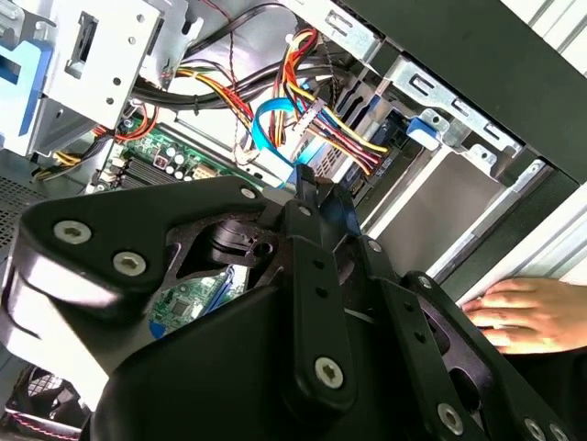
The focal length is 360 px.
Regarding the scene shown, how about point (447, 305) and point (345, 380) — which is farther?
point (447, 305)

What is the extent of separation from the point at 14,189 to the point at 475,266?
0.356 metres

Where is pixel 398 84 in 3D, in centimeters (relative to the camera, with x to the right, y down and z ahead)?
(4.8, -6.1, 16.5)

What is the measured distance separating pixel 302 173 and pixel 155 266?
9.1 cm

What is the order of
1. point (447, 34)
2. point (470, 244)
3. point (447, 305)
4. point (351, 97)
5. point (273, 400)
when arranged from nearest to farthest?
point (273, 400) < point (447, 305) < point (447, 34) < point (470, 244) < point (351, 97)

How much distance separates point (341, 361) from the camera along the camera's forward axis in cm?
6.8

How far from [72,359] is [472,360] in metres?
0.097

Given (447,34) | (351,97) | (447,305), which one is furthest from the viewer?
(351,97)

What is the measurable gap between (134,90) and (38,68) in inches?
2.87

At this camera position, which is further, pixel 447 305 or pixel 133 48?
pixel 133 48

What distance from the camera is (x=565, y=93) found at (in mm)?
164

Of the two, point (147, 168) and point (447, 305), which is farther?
point (147, 168)

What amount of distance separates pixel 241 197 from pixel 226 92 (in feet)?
0.560

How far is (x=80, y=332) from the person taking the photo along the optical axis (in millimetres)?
64

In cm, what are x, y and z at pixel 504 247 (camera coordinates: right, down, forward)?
(12.0, 1.6, 20.4)

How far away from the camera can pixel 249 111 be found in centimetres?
25.7

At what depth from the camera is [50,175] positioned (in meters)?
0.321

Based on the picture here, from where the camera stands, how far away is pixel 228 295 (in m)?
0.417

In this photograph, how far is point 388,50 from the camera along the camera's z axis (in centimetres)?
15.8

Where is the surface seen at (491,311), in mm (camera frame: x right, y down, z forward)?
(232, 109, 420)

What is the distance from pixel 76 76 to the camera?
0.164m

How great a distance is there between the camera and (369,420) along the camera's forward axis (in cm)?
6.8

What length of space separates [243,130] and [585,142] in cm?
24.6
